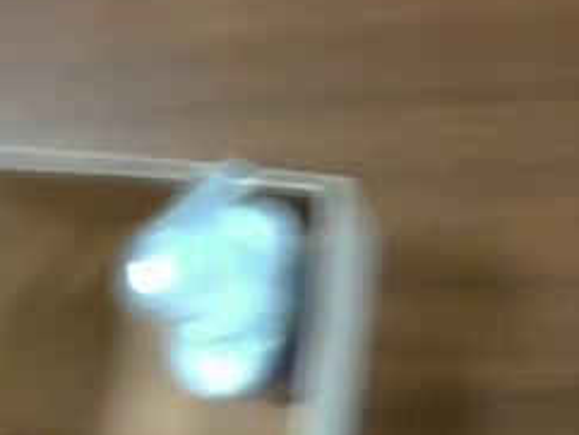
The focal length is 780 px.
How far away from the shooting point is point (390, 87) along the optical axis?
0.44 m

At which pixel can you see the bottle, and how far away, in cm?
(217, 277), 27.0 cm

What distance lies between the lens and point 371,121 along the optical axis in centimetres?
43.6

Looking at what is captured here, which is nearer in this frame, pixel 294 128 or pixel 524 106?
pixel 524 106

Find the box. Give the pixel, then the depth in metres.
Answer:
[325, 402], 0.312 metres

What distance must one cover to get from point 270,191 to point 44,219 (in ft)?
0.52

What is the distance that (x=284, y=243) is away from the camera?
0.31 metres

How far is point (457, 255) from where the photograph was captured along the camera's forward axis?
1.332 ft

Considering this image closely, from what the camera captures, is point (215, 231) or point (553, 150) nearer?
point (215, 231)

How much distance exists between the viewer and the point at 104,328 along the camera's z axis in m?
0.44

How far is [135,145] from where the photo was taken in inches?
18.42

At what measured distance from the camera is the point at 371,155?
16.97 inches

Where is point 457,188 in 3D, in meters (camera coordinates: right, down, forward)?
(0.091, -0.016, 0.415)

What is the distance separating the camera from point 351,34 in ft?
1.48

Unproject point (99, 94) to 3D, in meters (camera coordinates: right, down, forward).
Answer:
(-0.114, -0.075, 0.483)

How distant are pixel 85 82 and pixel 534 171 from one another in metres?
0.27

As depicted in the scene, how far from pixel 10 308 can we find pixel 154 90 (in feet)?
0.50

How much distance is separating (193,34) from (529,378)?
0.912ft
